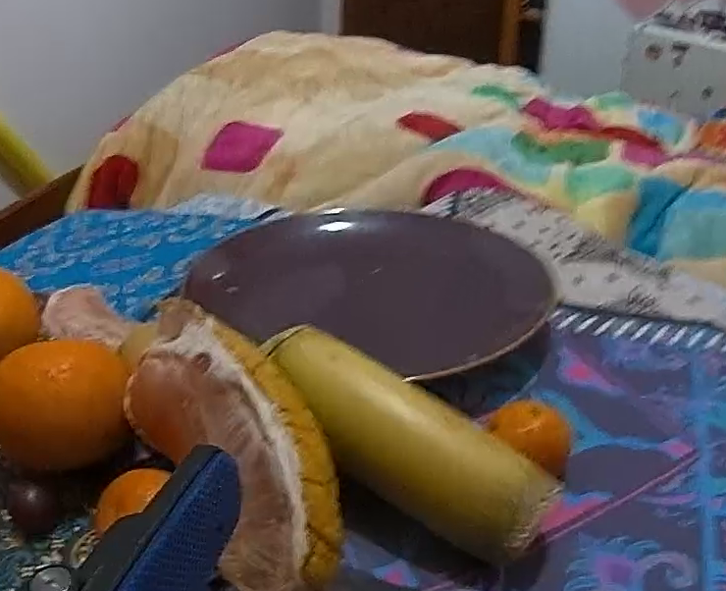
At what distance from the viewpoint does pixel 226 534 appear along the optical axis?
0.109 metres

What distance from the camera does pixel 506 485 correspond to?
0.566 ft

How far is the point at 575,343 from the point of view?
292 mm

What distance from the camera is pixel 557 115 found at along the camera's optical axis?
0.955 m

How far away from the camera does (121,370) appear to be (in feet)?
0.720

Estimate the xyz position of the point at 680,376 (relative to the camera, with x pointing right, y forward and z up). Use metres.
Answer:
(0.150, 0.261, -0.040)

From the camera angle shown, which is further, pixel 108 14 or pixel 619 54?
pixel 619 54

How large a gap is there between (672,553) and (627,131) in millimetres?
877

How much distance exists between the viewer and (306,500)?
15.1 cm

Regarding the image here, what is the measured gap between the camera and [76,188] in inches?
31.58

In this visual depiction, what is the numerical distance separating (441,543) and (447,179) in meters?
0.404

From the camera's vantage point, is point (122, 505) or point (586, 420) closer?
point (122, 505)

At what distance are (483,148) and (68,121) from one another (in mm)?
1325

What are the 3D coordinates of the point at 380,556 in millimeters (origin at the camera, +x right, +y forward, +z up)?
(3, 187, -85)

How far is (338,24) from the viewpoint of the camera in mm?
2763

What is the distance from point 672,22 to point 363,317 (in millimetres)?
1724

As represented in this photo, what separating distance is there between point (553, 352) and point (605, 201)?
1.088 ft

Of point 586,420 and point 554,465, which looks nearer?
point 554,465

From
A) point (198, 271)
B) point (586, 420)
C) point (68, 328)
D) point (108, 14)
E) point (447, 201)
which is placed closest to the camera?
point (586, 420)

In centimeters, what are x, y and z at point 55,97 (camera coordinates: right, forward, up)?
(-84.1, 141.0, 50.6)

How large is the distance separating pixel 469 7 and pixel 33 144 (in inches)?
76.07

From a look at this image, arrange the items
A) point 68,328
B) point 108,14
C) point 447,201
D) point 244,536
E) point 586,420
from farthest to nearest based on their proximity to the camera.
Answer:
point 108,14 → point 447,201 → point 68,328 → point 586,420 → point 244,536

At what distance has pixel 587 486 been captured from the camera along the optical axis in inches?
8.23
